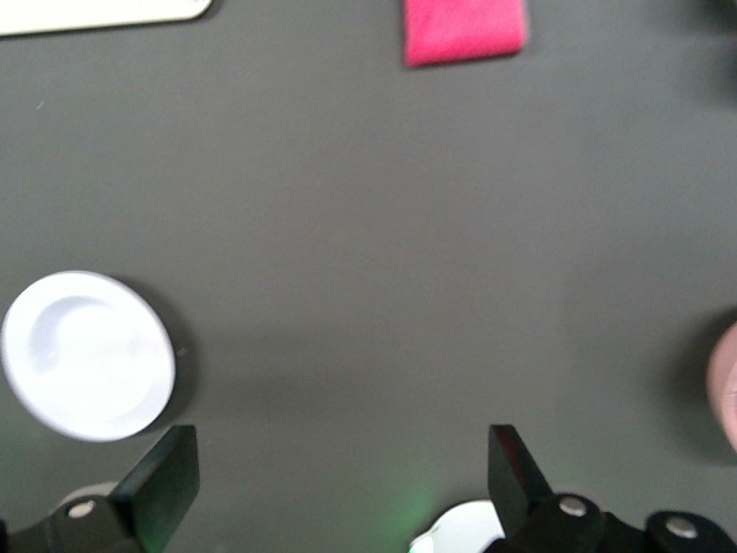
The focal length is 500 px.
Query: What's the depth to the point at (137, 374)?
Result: It's about 618 mm away.
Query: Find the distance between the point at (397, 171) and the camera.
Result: 544 mm.
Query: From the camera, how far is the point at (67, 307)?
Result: Roughly 604 mm from the viewpoint.
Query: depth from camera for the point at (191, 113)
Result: Roughly 550 mm.
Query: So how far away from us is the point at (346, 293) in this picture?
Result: 584 mm, roughly.
